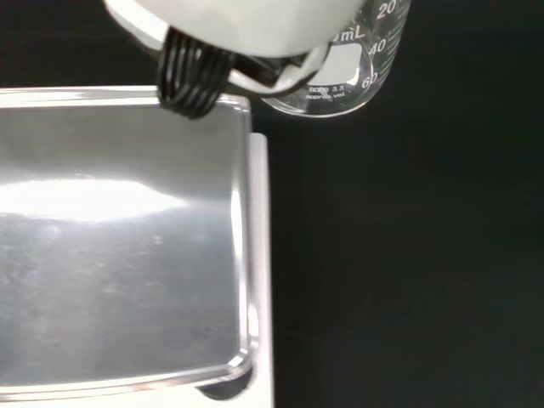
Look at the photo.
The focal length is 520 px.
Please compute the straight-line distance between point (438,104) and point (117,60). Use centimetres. 24.5
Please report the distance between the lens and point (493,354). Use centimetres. 27.9
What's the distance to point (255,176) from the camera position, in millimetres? 275
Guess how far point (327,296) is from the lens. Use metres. 0.296
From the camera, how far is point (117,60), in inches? 15.9
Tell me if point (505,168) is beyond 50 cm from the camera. nope
